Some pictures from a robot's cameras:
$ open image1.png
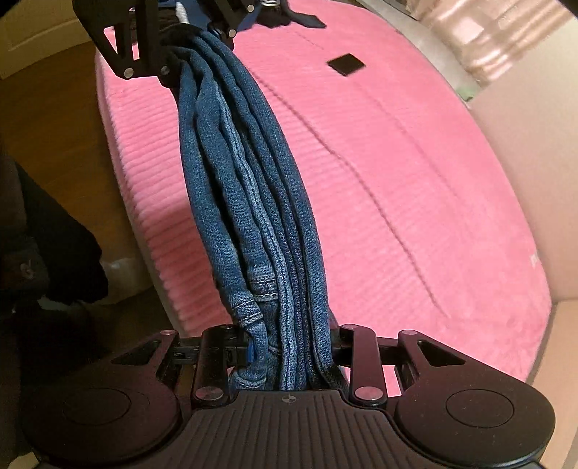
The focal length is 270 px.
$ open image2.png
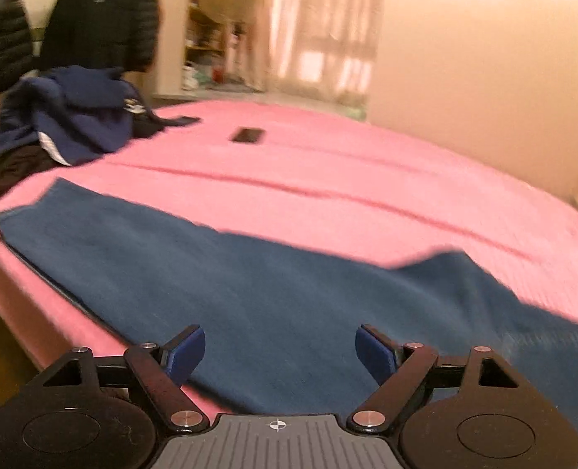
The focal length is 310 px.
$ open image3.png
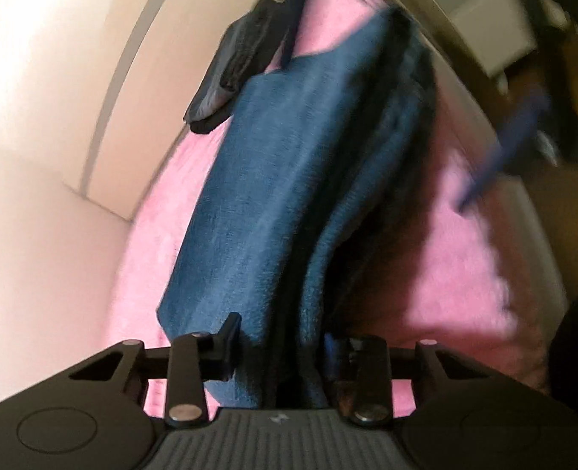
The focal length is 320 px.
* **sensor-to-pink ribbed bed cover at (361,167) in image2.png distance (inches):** 28.4
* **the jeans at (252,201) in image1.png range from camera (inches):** 3.6
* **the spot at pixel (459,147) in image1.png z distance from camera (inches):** 32.8
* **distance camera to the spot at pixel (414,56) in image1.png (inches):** 41.7
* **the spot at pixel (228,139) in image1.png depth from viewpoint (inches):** 4.0
